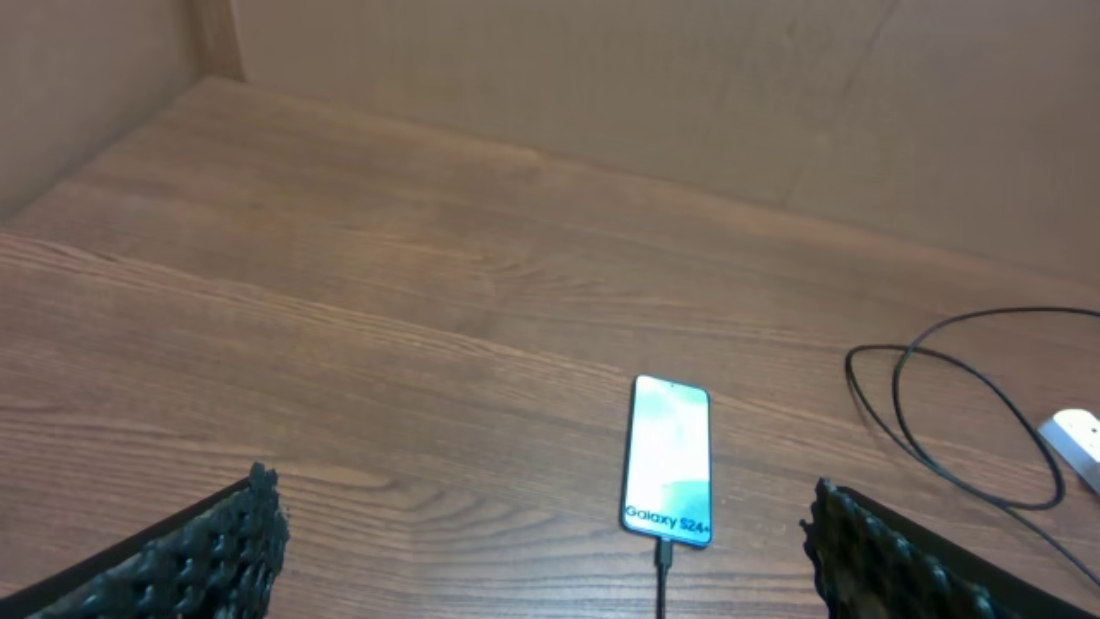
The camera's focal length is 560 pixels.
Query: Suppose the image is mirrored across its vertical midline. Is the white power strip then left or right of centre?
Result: Left.
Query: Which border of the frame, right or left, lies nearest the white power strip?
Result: Right.
